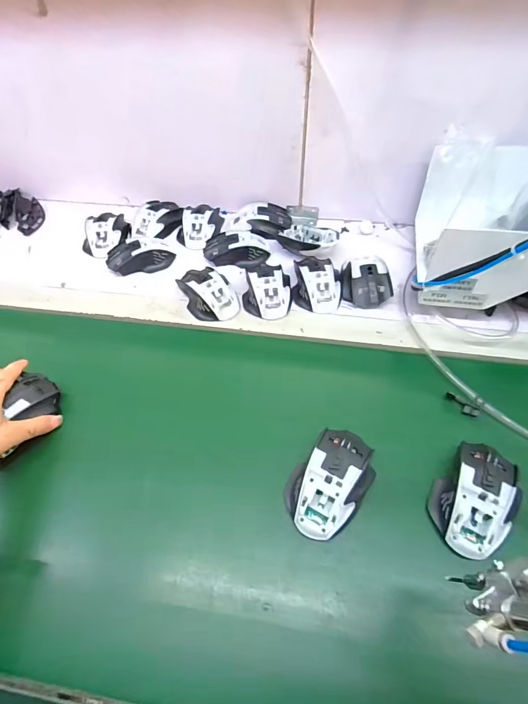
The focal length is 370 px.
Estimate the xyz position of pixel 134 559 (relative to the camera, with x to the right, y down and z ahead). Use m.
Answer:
(-0.218, 0.349, 0.631)

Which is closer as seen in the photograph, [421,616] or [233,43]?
[421,616]

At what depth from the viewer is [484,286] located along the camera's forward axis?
0.491 meters

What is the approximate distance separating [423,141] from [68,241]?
2.034 feet

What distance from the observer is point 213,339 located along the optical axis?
0.707 metres

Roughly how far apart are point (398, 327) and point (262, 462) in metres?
0.344

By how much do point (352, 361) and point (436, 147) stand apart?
347 mm

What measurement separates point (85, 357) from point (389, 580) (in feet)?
1.926

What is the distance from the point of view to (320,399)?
66.1 cm

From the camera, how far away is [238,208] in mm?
711

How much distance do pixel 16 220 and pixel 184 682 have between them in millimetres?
848

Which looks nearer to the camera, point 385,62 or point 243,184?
point 385,62

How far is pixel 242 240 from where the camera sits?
0.625 metres

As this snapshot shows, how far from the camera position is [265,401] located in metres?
0.703

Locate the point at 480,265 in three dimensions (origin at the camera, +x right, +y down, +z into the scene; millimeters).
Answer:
(228, -91, 394)

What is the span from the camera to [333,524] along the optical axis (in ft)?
1.221

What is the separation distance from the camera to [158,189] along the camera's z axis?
2.401 ft

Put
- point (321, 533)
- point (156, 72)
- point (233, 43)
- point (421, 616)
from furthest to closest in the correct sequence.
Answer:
point (156, 72), point (233, 43), point (421, 616), point (321, 533)

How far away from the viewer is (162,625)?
59.7 centimetres

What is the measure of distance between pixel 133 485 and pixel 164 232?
46.2 cm

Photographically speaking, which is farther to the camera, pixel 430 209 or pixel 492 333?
pixel 430 209

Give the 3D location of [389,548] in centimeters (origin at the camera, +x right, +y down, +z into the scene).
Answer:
(17.7, 27.8, 53.1)

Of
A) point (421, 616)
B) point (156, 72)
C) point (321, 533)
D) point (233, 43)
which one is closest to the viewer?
point (321, 533)
